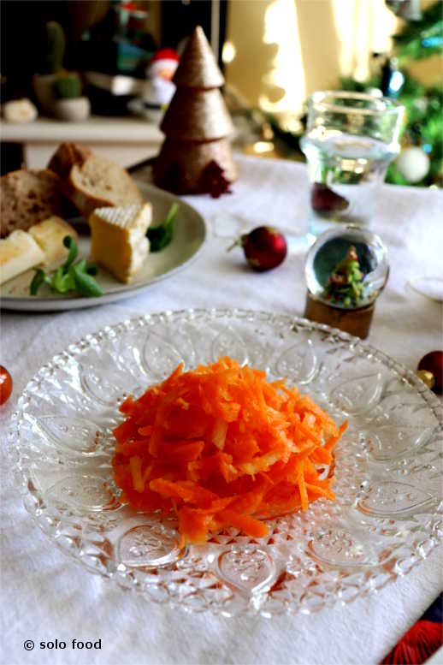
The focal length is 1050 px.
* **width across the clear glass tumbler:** 6.5 centimetres
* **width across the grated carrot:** 10.7 centimetres
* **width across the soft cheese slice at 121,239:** 3.8 centimetres
